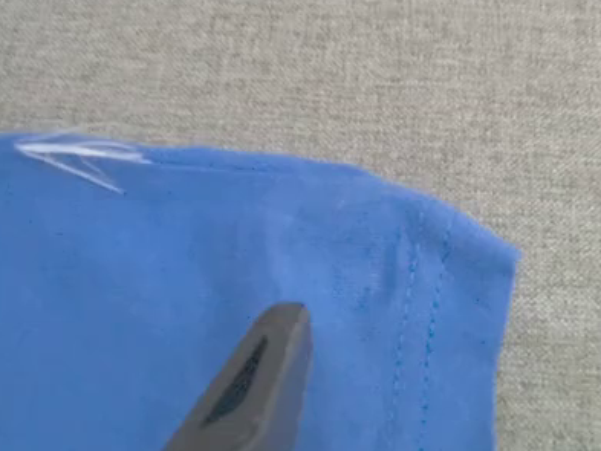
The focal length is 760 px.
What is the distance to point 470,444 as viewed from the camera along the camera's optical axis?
4.97 inches

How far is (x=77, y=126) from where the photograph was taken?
0.17 meters

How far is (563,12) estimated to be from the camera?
16.5 cm

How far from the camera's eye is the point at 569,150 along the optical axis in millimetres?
151

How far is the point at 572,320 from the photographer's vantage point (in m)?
0.14

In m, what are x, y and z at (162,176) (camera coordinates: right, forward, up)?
(-0.026, 0.154, 0.009)

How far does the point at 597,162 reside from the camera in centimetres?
14.9

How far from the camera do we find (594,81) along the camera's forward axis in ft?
0.52

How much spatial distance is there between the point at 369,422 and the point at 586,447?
3.9 cm

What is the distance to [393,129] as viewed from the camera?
0.16 meters

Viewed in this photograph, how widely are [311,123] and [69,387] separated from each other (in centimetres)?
6.9

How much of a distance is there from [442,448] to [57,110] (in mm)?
106

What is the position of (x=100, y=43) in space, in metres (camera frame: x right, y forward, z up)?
(-0.042, 0.176, 0.040)

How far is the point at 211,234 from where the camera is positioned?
14.6 cm

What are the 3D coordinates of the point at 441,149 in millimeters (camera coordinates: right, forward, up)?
(29, 154, 16)

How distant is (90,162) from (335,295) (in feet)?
0.19

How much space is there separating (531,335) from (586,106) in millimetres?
53

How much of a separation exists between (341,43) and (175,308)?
0.224 feet
